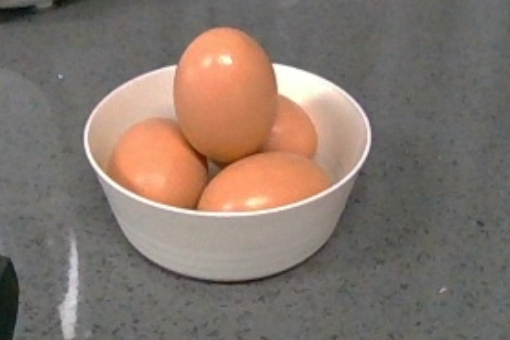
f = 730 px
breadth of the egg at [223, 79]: 1.6 in
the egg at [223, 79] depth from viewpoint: 11.1 in
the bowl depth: 10.6 in
